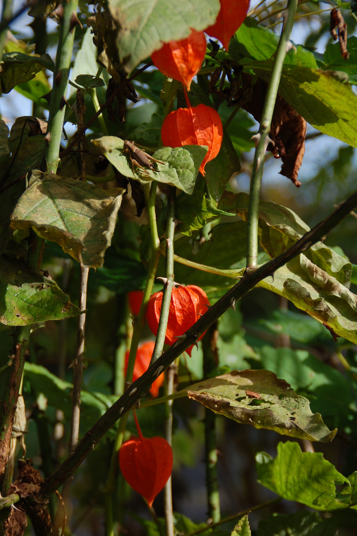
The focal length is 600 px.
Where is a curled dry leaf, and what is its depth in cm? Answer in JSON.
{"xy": [280, 126], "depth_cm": 45.0}
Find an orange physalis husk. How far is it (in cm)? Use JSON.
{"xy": [146, 464], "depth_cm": 43.1}
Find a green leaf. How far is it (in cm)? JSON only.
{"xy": [262, 403], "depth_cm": 39.2}
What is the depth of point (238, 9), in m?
0.37
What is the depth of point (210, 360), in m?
0.59
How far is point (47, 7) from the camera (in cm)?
38.2
